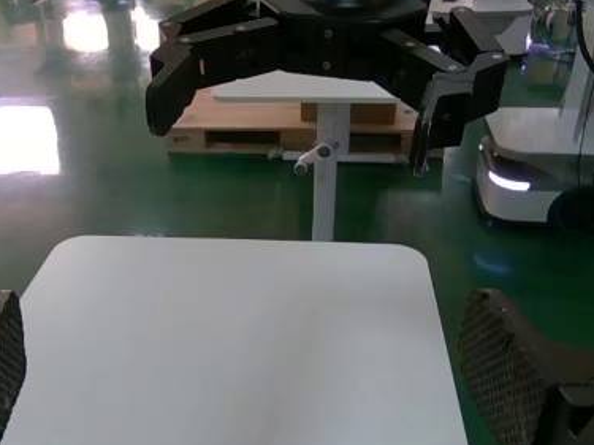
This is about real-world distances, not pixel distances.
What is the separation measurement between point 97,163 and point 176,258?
7.992ft

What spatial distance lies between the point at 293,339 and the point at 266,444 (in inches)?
6.09

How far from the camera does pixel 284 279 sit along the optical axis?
0.873 m

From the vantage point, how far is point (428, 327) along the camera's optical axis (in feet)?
2.690

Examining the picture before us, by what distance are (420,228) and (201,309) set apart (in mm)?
1801

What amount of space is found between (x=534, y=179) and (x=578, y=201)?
15.8cm

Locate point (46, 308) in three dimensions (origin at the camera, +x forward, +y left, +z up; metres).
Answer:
(0.759, 0.289, -0.098)

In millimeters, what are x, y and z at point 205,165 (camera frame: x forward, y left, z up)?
(3287, 447, 270)

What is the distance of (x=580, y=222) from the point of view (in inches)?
97.61

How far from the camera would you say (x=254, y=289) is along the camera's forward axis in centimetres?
84.9

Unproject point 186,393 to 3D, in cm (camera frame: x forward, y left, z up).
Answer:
(68.2, 11.3, -17.4)

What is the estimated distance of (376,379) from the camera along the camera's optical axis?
734 mm

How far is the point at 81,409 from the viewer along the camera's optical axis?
0.640 metres

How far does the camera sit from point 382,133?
9.981 feet

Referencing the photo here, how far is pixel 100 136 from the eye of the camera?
342.8cm

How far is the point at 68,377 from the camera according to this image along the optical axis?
67.2 centimetres

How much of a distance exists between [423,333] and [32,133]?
3.017 m

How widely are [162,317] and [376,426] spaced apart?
268 mm
